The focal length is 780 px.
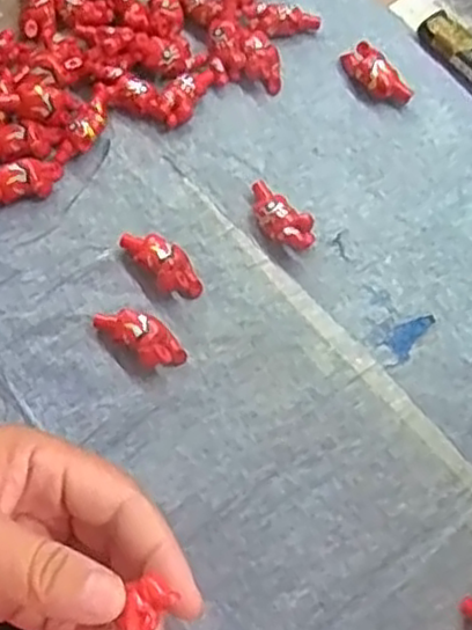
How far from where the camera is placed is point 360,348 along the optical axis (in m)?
0.359

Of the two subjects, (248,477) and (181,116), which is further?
(181,116)

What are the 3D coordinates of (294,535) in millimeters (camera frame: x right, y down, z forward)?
(23, 90, 324)

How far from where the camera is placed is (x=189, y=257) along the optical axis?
363 millimetres

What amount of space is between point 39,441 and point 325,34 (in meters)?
0.274

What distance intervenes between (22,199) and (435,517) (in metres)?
0.232

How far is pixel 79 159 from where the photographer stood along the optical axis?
1.243 feet

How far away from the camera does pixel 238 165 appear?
1.280 ft

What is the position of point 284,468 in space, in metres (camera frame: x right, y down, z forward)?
(0.019, 0.064, 0.333)

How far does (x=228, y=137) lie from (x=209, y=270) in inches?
2.98

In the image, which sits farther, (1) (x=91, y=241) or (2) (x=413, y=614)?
(1) (x=91, y=241)

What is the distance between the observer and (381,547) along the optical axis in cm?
32.6

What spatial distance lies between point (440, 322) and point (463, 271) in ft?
0.098

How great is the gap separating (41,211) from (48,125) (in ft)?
0.143

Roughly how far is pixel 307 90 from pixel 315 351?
0.145 m

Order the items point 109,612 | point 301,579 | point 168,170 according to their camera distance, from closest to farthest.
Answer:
1. point 109,612
2. point 301,579
3. point 168,170

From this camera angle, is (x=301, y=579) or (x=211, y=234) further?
(x=211, y=234)

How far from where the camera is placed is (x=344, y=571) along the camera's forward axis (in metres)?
0.321

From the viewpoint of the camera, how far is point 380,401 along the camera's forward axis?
0.349 meters

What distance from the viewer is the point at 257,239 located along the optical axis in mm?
375

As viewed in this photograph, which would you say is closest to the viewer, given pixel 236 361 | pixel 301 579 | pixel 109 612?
pixel 109 612

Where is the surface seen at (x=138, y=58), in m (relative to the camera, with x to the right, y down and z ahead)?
(-0.050, -0.129, 0.388)

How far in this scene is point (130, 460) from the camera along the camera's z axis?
0.329 m
